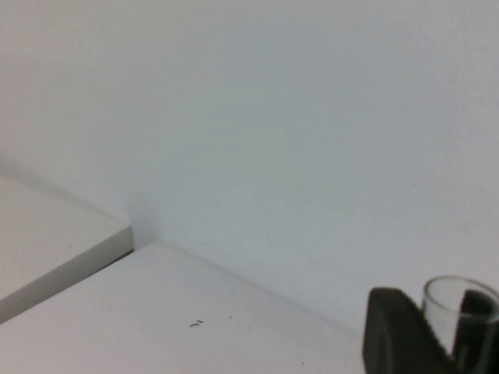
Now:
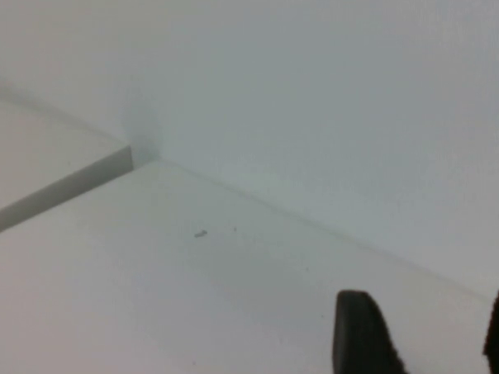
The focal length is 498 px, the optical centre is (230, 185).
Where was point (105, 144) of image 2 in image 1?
[107, 224]
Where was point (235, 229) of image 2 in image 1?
[230, 318]
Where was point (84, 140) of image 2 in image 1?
[87, 221]
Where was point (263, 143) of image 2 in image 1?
[257, 231]
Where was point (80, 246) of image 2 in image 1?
[77, 339]
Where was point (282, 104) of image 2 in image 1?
[274, 196]
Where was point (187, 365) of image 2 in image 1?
out of view
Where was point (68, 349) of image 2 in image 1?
out of view
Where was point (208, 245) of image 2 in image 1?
[203, 337]
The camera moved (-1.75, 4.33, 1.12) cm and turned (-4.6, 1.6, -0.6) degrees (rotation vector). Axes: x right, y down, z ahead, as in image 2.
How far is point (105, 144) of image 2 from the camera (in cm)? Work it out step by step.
In image 1: (107, 224)
Lens distortion: small
With the camera's turn undone = (107, 224) rotated by (4.6, -1.6, 0.6) degrees = (92, 183)
Disparity in y = 183 - 144 = 39 px
Pixels from centre = 183 - 185 = -2 px
Depth = (focal length * move down - pixels from centre * move ahead) / disparity = (498 * 4.33 - (-2) * 1.12) / 39 = (2156.34 - (-2.24)) / 39 = 2158.58 / 39 = 55.3 cm
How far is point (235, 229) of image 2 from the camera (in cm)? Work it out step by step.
In image 1: (230, 318)
Lens distortion: small
With the camera's turn undone = (230, 318) rotated by (4.6, -1.6, 0.6) degrees = (215, 276)
Disparity in y = 276 - 229 = 47 px
Pixels from centre = 276 - 185 = 91 px
Depth = (focal length * move down - pixels from centre * move ahead) / disparity = (498 * 4.33 - 91 * 1.12) / 47 = (2156.34 - 101.92) / 47 = 2054.42 / 47 = 43.7 cm
